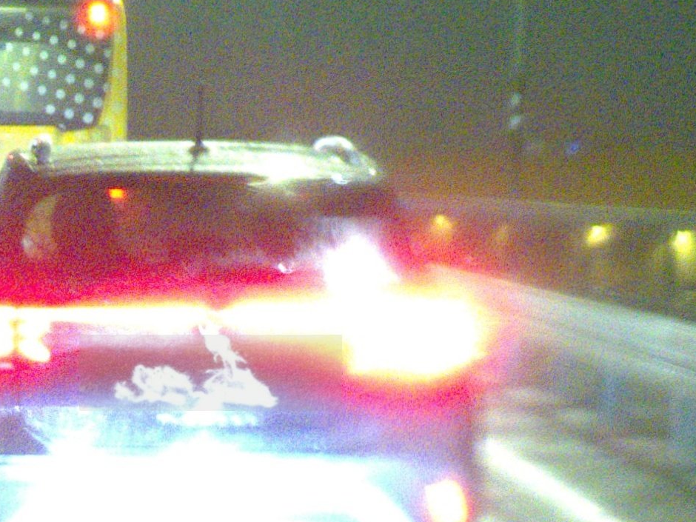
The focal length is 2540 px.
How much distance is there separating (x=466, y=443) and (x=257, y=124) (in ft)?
3.35

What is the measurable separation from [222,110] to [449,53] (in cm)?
64

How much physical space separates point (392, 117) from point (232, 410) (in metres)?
0.92

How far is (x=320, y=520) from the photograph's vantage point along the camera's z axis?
6.81 metres

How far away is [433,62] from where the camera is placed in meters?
6.93

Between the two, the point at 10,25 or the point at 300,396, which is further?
the point at 10,25

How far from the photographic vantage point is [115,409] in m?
6.77

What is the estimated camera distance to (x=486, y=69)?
6.94m

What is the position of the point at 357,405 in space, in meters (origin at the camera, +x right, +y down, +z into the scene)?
(0.03, 0.39, 6.87)

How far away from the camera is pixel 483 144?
681cm

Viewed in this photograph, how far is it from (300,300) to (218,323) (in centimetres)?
23

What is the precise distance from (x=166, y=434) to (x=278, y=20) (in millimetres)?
1151

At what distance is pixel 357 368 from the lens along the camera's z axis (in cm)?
685

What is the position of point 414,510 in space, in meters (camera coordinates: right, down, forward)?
(0.18, 0.67, 6.88)

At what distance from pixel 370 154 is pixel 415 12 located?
40cm

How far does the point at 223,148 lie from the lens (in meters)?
6.92

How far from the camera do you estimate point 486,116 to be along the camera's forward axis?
685cm

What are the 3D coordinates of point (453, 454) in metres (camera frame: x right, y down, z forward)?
(0.29, 0.52, 6.93)

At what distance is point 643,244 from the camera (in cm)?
2298

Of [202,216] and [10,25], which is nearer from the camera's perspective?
[202,216]

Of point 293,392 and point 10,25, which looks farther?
point 10,25
